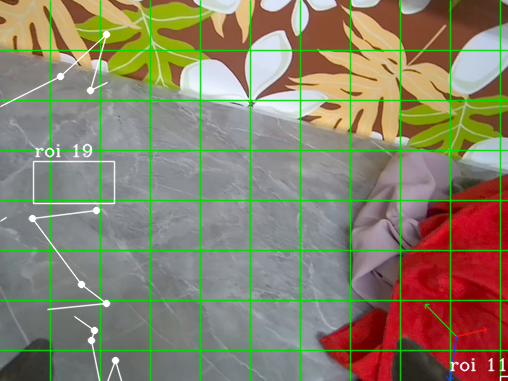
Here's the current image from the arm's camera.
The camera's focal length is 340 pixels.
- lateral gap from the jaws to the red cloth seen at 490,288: Right: 0.208 m
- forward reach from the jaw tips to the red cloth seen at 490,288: 0.131 m
